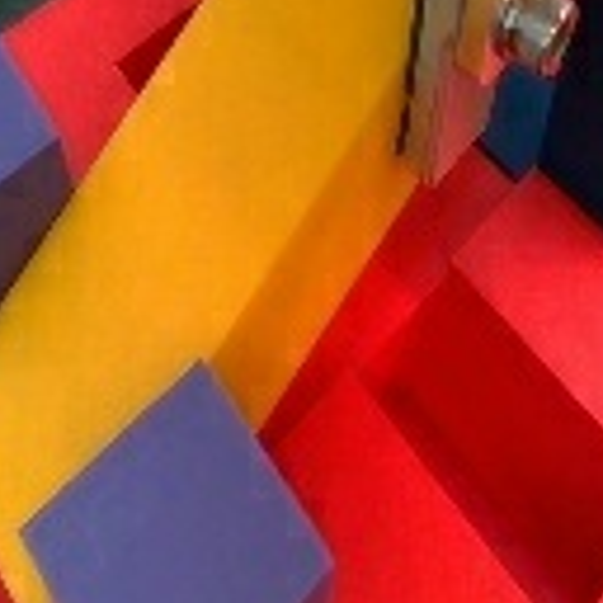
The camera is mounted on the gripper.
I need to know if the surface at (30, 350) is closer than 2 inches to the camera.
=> No
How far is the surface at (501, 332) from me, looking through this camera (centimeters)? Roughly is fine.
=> 18 centimeters
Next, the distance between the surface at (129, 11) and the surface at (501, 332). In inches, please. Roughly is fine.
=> 5 inches
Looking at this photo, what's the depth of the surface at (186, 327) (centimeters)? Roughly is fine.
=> 12 centimeters
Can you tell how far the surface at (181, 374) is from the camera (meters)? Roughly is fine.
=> 0.12 meters
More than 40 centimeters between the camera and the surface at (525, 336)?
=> No
